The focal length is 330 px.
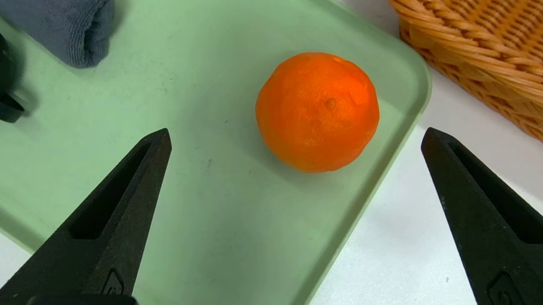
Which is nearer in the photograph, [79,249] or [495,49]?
[79,249]

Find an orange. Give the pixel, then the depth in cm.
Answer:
[317, 112], 17.2 cm

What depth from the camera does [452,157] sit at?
102 millimetres

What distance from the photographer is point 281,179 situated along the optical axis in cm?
23.8

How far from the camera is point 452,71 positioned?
0.793ft

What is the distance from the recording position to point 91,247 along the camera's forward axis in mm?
70

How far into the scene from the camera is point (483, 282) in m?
0.08

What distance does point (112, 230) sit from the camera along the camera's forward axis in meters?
0.07

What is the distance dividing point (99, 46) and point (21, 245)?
14.8cm

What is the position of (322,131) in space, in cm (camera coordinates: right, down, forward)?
(2.7, -1.1, 17.4)

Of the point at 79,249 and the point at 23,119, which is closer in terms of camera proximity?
the point at 79,249

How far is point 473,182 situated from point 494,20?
22.9cm

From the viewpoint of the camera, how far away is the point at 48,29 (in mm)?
203

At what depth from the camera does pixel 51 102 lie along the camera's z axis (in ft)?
0.78

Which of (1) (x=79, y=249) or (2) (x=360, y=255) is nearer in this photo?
(1) (x=79, y=249)

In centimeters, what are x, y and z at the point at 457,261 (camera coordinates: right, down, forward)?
(13.3, 7.8, 23.7)

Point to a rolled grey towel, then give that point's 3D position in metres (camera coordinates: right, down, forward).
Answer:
[45,8], at (-0.137, -0.087, 0.196)

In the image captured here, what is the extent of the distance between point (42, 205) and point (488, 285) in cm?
26.1

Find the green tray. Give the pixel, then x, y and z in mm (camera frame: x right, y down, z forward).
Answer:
[203,232], at (-47, 56, 230)

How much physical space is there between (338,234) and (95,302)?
0.639 feet
